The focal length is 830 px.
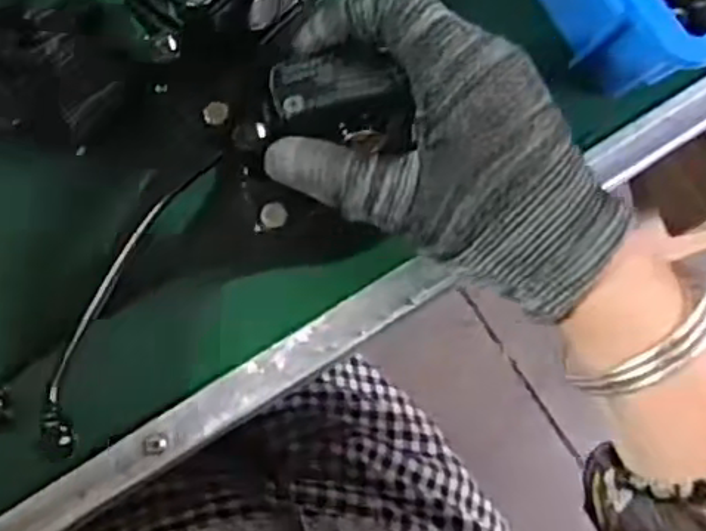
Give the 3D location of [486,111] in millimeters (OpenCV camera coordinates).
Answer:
(43, -52, 281)

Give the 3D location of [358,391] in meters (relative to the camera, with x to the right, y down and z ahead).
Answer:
(0.000, 0.074, 0.522)

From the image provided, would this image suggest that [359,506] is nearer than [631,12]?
No

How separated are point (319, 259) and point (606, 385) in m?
0.116

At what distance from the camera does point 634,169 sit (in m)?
0.397

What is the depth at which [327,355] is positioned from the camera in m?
0.361

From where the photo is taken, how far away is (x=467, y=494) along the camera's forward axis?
50.1 cm

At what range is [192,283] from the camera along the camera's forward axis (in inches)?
14.00

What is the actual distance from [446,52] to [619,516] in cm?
19.4

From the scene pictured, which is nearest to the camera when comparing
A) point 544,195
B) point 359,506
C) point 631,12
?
point 544,195

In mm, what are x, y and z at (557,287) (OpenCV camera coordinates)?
(66, 6, 296)

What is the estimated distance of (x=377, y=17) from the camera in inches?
11.29

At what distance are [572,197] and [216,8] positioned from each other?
0.144 metres

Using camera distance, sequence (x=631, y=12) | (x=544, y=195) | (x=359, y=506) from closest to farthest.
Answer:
1. (x=544, y=195)
2. (x=631, y=12)
3. (x=359, y=506)

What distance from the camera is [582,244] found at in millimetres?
292

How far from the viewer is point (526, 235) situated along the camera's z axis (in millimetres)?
292

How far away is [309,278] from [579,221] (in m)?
0.115

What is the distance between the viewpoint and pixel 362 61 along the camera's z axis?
30.1 cm

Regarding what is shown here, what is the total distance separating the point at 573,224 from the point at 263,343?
0.139m

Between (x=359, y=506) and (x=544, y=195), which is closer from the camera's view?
(x=544, y=195)

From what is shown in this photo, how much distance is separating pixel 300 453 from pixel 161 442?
12.8cm

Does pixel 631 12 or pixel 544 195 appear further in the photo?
pixel 631 12

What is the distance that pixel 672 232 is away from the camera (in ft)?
3.095
